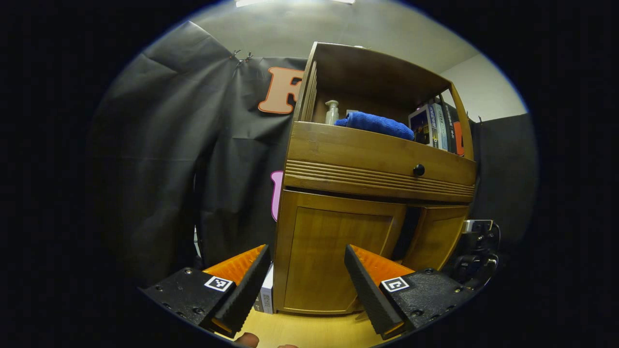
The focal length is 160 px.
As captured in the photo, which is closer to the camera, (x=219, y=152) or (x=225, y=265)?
(x=225, y=265)

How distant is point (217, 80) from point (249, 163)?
20.24 inches

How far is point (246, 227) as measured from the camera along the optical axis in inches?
24.78

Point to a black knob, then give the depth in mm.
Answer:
(419, 169), 267 mm

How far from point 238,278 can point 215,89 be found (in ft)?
2.573

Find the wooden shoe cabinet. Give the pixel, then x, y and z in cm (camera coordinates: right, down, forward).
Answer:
[372,159], at (12.5, -3.7, 28.6)

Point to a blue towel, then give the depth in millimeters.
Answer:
[375, 124], 310 millimeters

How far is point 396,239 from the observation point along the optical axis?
0.290 m

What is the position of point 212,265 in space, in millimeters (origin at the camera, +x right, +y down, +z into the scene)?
(-488, 507, 541)

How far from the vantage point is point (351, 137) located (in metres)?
0.291

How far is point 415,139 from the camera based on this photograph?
0.528 m

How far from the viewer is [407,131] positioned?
12.12 inches

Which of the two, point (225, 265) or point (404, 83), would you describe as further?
point (404, 83)

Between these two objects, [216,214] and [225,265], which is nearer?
[225,265]

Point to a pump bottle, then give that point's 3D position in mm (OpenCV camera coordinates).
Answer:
[331, 112], at (83, -268, 522)

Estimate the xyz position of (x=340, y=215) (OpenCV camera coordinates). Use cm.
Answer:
(6.1, 8.8, 29.2)

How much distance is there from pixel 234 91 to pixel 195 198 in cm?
61.9

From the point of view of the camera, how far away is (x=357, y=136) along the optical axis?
291 millimetres

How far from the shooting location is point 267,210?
65.8cm

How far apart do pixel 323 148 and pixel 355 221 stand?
177 millimetres

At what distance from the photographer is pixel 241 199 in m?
0.603
